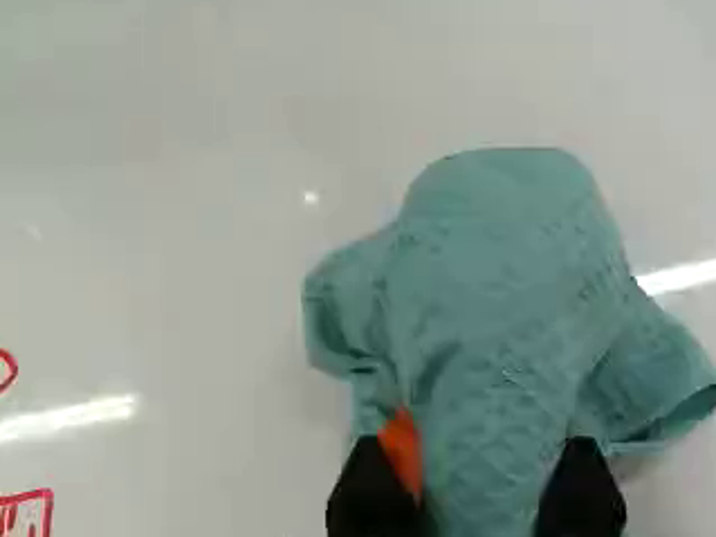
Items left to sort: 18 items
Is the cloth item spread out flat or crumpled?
It is crumpled and bunched up.
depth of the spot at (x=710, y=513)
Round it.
Looks like 17 centimeters.
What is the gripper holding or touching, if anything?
The gripper has a teal piece of fabric between its black fingers.
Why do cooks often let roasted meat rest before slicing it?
Resting helps the meat keep its juices when it is cut.
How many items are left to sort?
There are 18 items left to sort.
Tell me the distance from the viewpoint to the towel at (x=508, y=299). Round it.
Approximately 13 centimeters.
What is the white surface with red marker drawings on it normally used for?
Writing and drawing with markers.
